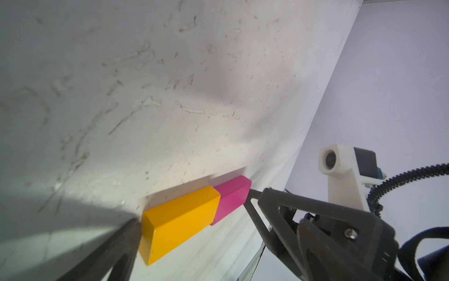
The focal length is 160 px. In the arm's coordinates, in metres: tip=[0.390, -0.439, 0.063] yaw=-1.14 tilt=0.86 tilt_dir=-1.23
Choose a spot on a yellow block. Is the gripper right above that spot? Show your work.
Yellow block: at (176, 219)
Going straight down, the gripper lands at: (189, 200)
Offset right in the image ≈ -0.014 m
Offset up in the image ≈ 0.000 m
Image right, in the arm's axes = (cos(yaw), sin(yaw)) = (cos(-1.14), sin(-1.14)) = (0.418, -0.909)
Image up, in the arm's axes = (-sin(yaw), cos(yaw)) = (0.909, 0.418)
Move = offset right × image right + offset up × image up = -0.014 × (0.418, -0.909) + 0.000 × (0.909, 0.418) = (-0.006, 0.013) m
New position = tip + move = (0.390, -0.439) + (-0.006, 0.013) = (0.384, -0.426) m
Distance to move = √((-0.006)² + 0.013²) = 0.014 m
Lined up (within 0.02 m)? 0.014 < 0.02, so yes
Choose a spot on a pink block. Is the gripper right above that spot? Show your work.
Pink block: at (234, 189)
Going straight down, the gripper lands at: (189, 200)
Offset right in the image ≈ 0.050 m
Offset up in the image ≈ -0.028 m (measured in the arm's xy plane; from this camera angle, the point appears above the landing spot)
Image right, in the arm's axes = (cos(yaw), sin(yaw)) = (cos(-1.14), sin(-1.14)) = (0.418, -0.909)
Image up, in the arm's axes = (-sin(yaw), cos(yaw)) = (0.909, 0.418)
Move = offset right × image right + offset up × image up = 0.050 × (0.418, -0.909) + (-0.028) × (0.909, 0.418) = (-0.005, -0.057) m
New position = tip + move = (0.390, -0.439) + (-0.005, -0.057) = (0.385, -0.496) m
Distance to move = √((-0.005)² + (-0.057)²) = 0.057 m
Lined up (within 0.02 m)? 0.057 ≥ 0.02, so no
